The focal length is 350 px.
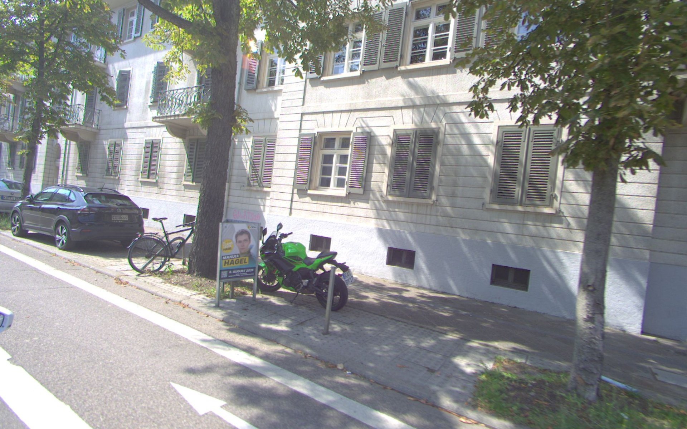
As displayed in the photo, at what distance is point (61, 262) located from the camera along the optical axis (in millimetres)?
7274

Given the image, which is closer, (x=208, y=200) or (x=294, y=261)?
(x=294, y=261)

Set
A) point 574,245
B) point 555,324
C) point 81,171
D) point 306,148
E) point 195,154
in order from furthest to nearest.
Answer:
point 81,171
point 195,154
point 306,148
point 574,245
point 555,324

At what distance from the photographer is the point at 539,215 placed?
7435mm

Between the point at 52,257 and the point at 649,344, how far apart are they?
38.6 feet

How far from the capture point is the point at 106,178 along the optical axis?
698 inches

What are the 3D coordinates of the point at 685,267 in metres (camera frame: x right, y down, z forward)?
(6.16, 0.75, 6.39)

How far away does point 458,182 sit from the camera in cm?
835

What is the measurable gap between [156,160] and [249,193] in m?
6.10

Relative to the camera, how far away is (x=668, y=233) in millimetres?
6550

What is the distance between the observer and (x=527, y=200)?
7.55 metres

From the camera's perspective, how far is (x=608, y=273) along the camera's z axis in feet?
11.5

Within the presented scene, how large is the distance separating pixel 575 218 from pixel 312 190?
6.72 m

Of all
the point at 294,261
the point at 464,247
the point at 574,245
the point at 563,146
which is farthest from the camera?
the point at 464,247

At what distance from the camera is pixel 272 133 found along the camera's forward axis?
1194 centimetres

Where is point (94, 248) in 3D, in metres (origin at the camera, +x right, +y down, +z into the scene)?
(-6.53, 0.61, 9.22)

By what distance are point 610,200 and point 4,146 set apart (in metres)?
35.3

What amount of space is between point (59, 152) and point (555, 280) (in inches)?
1053

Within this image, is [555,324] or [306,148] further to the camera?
[306,148]

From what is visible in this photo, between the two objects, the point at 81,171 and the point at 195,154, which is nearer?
the point at 195,154

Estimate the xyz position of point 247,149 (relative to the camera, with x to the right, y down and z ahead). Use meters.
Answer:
(-3.46, -2.54, 12.55)

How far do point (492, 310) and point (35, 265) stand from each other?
900 cm

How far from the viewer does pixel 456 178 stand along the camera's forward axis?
8.37 meters
